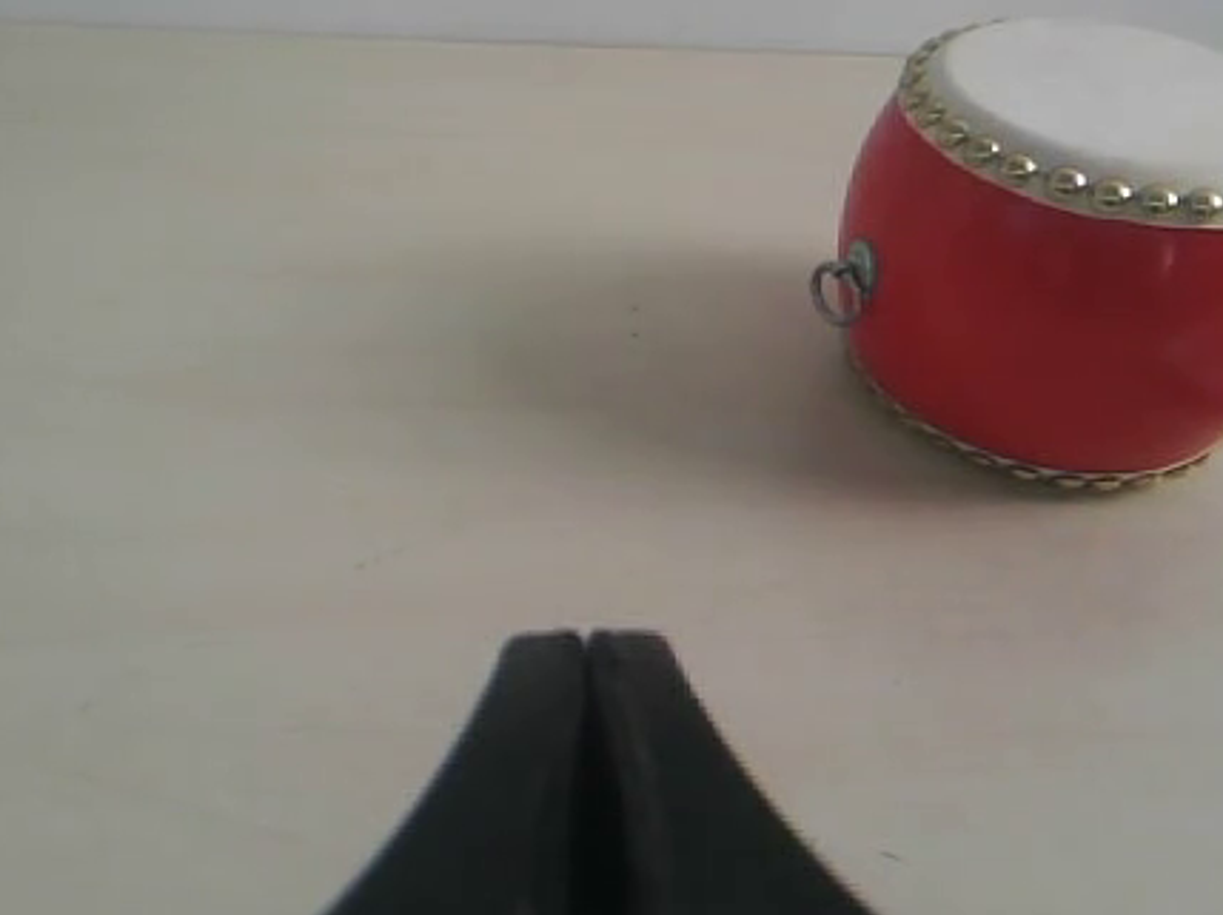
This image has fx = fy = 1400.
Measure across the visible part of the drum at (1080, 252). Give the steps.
True size ≈ 14.1 cm
Edge pixels: (998, 467), (1164, 36)
Apparent size = √((1164 - 998)² + (467 - 36)²) = 462 px
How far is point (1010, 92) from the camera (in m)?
0.394
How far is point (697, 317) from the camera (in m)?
0.483
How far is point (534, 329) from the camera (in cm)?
47.0
